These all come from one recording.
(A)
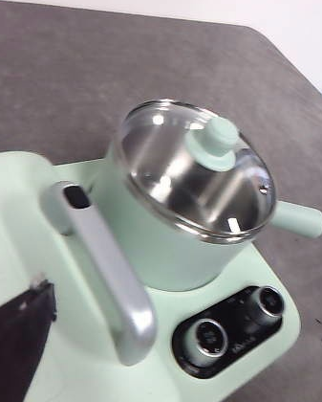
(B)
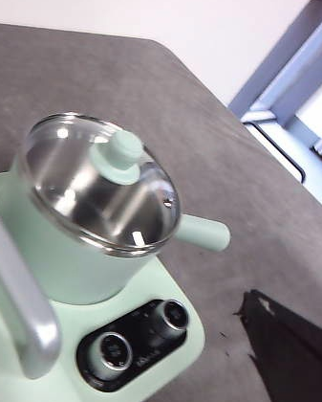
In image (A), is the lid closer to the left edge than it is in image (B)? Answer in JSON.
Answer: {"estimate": "no"}
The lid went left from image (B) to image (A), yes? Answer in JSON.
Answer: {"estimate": "no"}
